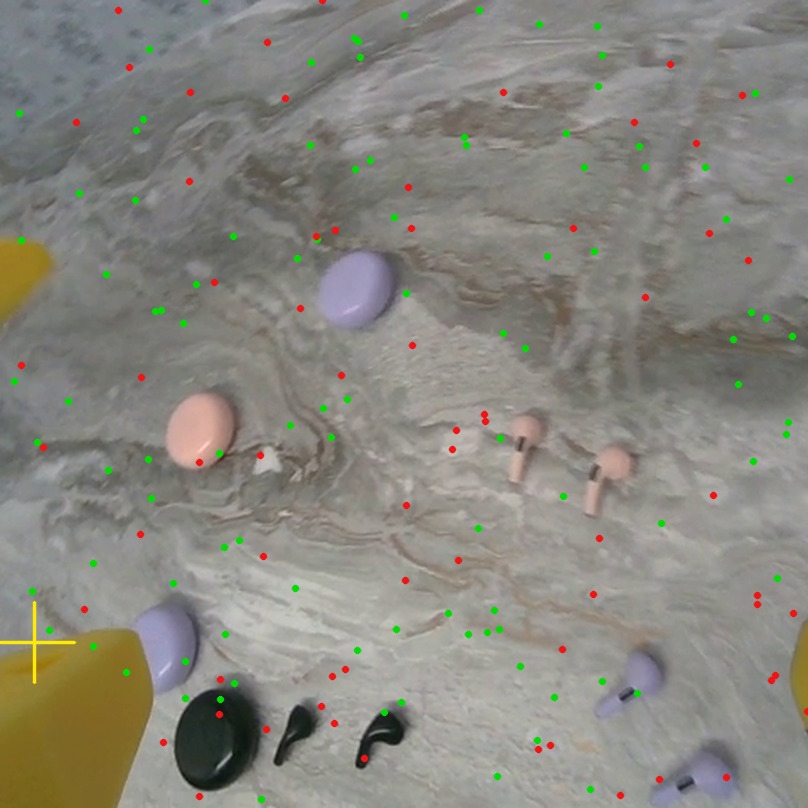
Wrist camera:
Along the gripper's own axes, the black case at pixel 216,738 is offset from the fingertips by 5.1 in left, 9.1 in down and 6.5 in forward.
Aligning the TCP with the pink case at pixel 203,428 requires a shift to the left.
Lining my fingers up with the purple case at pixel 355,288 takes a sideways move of 2.4 in left.
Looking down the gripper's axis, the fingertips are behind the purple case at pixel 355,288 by 11.9 in.
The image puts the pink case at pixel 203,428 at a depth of 16.1 in.
